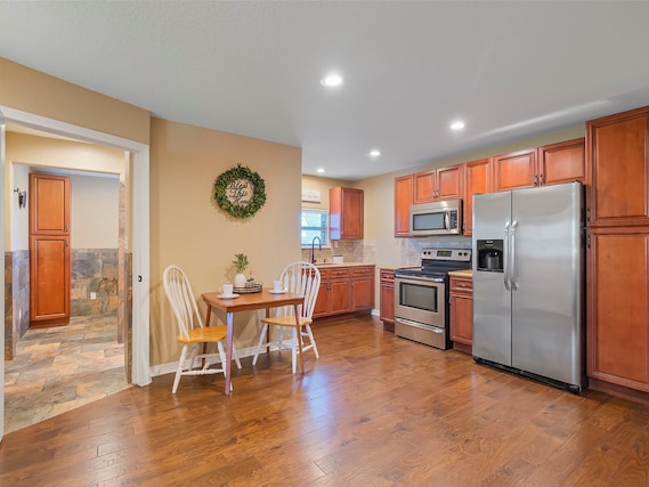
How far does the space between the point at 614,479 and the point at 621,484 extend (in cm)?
3

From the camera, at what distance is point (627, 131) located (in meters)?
2.75

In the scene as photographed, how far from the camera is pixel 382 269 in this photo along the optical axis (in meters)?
5.11

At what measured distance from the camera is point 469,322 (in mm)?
3813

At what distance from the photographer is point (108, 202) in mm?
5966

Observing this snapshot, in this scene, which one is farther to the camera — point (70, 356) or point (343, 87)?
point (70, 356)

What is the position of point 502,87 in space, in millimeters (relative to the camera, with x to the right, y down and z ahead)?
(1366, -1197, 2573)

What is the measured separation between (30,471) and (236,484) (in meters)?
1.17

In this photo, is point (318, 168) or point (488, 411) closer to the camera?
point (488, 411)

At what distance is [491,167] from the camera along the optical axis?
3923 millimetres

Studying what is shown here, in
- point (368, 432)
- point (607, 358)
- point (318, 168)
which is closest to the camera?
point (368, 432)

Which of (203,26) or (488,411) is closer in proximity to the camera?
(203,26)

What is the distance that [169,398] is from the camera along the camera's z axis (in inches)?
110

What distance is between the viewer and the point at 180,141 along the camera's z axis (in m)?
3.43

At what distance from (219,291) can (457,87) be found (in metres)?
2.92

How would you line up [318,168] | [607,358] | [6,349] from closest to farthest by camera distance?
[607,358], [6,349], [318,168]

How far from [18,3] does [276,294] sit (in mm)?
2611

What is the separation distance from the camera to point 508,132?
12.0ft

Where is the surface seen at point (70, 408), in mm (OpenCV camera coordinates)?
(-1944, 1266, 2611)

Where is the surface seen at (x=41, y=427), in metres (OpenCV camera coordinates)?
(-1.94, 1.26, 2.34)

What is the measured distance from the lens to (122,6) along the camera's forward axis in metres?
1.74

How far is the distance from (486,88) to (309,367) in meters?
2.97

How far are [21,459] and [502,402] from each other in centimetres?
329
